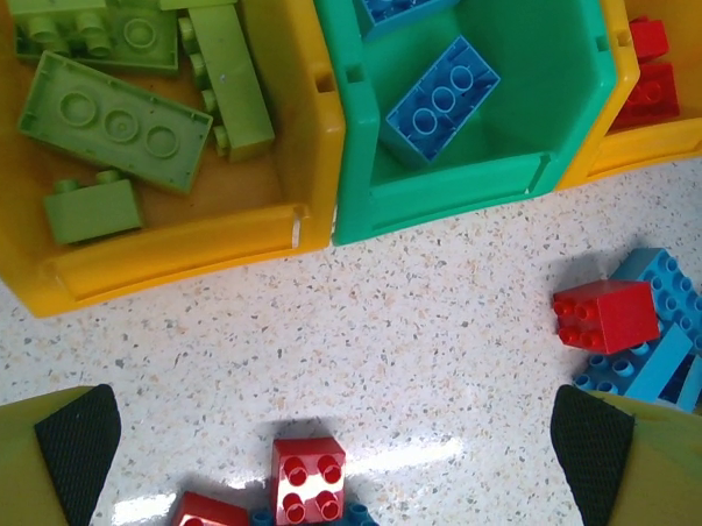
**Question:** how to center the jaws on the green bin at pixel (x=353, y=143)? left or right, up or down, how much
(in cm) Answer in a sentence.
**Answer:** 0.5 centimeters right and 3.3 centimeters up should do it.

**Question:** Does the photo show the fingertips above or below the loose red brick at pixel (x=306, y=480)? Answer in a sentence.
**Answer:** The fingertips appear above the loose red brick at pixel (x=306, y=480) in the photo.

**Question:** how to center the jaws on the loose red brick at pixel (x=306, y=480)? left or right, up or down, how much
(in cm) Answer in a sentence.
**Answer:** 1.3 centimeters left and 11.4 centimeters down should do it.

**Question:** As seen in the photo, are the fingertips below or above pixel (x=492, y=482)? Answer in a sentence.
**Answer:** The fingertips appear above pixel (x=492, y=482) in the photo.

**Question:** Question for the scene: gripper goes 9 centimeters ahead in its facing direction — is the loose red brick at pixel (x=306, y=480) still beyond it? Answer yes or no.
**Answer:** No

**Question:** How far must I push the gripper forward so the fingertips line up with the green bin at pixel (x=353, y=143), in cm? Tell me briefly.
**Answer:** Still 9.0 centimeters.

